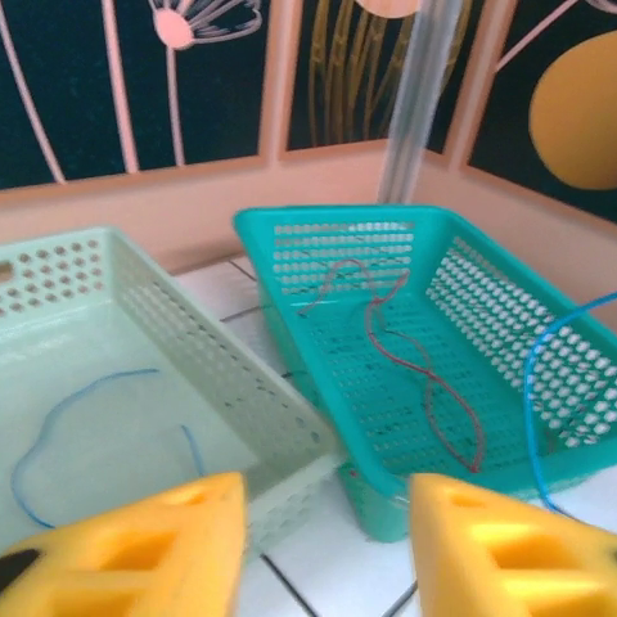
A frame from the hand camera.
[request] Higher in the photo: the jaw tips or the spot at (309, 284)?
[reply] the spot at (309, 284)
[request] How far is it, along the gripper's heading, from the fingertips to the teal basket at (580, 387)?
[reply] 28.1 centimeters
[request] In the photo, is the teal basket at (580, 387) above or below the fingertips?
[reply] above
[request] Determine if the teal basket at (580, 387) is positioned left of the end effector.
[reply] no
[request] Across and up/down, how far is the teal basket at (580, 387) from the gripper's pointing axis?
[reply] right by 21.3 centimeters, then down by 17.1 centimeters
